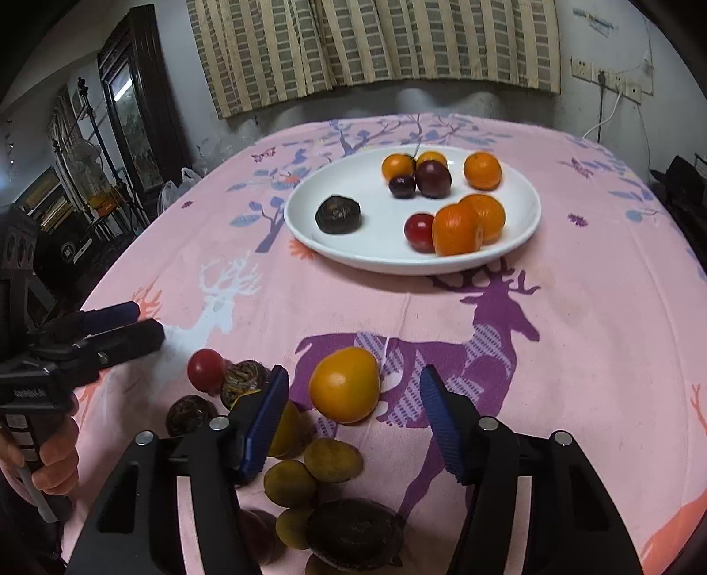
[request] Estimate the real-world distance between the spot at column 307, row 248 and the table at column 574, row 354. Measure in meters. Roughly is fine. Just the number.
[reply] 0.24
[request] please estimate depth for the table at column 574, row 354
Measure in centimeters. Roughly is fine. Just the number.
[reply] 13
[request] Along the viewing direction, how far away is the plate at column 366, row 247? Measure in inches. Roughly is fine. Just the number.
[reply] 9
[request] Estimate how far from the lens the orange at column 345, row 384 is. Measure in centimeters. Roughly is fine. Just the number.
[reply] 13
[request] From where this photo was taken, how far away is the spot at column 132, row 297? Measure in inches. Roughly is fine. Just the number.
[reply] 11
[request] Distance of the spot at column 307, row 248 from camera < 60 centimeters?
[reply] Yes.
